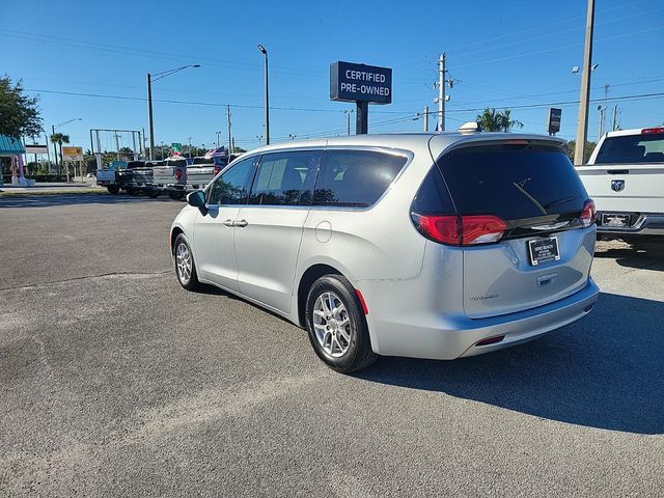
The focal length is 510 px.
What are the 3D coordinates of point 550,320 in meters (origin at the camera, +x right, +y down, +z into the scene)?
(1.52, 0.49, 3.51)

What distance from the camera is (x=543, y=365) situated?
395 cm

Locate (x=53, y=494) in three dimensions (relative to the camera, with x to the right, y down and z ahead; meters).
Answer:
(-1.37, 1.21, 2.49)

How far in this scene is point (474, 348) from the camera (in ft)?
10.6

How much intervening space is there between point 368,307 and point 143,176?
2668 cm

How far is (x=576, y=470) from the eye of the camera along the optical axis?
265cm

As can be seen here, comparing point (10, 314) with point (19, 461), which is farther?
point (10, 314)

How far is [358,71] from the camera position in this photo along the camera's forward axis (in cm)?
2503

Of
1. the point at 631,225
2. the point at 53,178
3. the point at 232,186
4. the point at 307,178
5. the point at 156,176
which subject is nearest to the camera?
the point at 307,178

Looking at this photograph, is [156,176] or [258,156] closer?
[258,156]

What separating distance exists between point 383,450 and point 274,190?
2.59 meters

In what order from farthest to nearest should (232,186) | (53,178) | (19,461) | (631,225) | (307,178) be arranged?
(53,178)
(631,225)
(232,186)
(307,178)
(19,461)

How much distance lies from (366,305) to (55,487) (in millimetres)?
2044

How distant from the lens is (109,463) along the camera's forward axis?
2.73m

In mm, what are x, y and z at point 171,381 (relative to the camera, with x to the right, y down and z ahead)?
(-1180, 974, 3723)

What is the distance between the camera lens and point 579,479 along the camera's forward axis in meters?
2.57

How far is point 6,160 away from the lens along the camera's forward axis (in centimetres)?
6288

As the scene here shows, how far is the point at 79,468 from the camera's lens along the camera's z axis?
2682mm

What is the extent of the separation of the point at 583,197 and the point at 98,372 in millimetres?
4004

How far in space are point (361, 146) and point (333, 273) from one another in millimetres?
981

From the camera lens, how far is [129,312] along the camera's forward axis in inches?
212

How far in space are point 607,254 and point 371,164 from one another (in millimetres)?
6682

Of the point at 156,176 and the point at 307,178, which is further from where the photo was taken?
the point at 156,176
